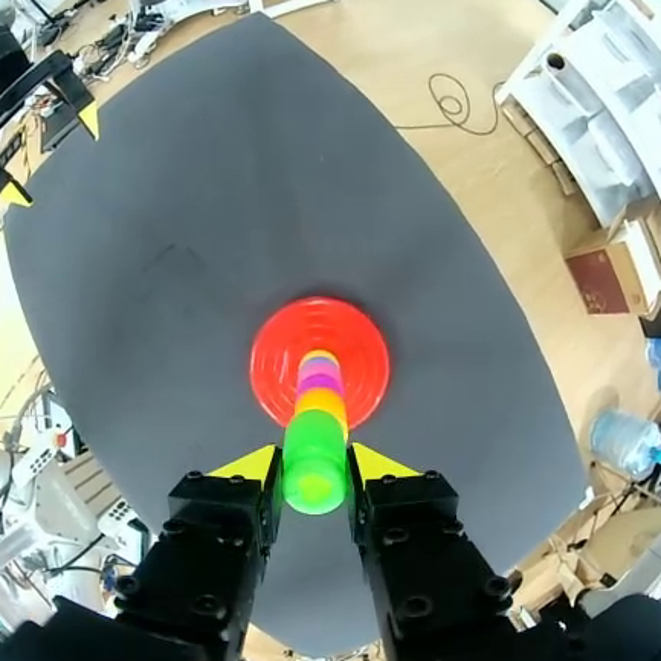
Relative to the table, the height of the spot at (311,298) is 0.7 in.
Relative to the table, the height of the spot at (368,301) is 0.0 in.
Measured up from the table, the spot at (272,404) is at 0.7 in.
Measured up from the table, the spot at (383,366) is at 0.7 in.
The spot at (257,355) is 0.7 in above the table.
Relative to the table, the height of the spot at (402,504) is 12.7 in.
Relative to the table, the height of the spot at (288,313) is 0.8 in.
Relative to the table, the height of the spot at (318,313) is 0.7 in.
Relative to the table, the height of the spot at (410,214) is 0.0 in.
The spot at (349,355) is 0.7 in above the table.
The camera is 16.0 in above the table.
